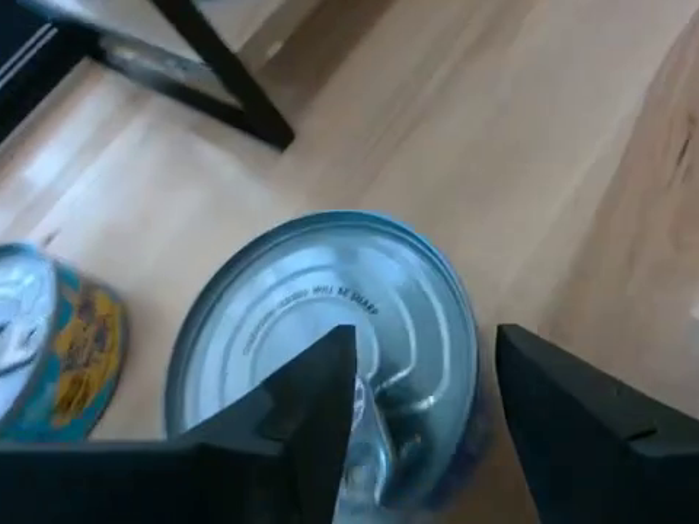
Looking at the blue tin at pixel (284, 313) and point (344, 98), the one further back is point (344, 98).
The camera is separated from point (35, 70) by 31 cm.
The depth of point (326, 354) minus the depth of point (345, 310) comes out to -4 cm.
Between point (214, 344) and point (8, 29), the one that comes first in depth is point (214, 344).
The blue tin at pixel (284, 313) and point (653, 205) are 11 cm apart.
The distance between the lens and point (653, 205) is 13 cm.
